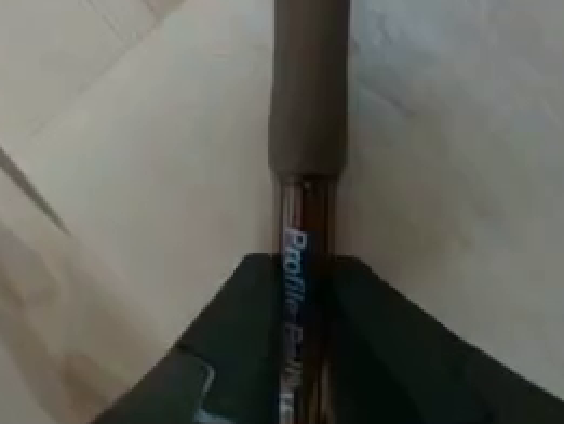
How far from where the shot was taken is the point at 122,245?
0.102m

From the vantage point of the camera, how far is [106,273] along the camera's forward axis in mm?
103

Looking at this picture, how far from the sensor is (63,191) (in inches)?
4.00

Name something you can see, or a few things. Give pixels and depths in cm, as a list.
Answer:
- brown pen (310, 9): 9.0 cm

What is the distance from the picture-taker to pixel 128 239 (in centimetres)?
10.2

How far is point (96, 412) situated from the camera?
0.346ft

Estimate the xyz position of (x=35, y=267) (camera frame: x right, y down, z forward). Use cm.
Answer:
(-3.7, 0.8, 10.3)

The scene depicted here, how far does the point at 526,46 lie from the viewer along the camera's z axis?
0.097 metres

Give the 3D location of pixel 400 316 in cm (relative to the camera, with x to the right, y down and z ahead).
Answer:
(1.4, 1.2, 8.4)

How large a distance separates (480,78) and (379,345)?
0.043m

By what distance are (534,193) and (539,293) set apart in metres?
0.014

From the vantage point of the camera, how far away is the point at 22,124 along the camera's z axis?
3.96 inches

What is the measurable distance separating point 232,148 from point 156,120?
12 millimetres

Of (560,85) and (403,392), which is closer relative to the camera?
(403,392)

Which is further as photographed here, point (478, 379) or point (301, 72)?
point (301, 72)

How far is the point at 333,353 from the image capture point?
88 millimetres

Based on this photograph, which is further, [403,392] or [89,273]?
[89,273]

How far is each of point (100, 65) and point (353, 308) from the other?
0.163ft
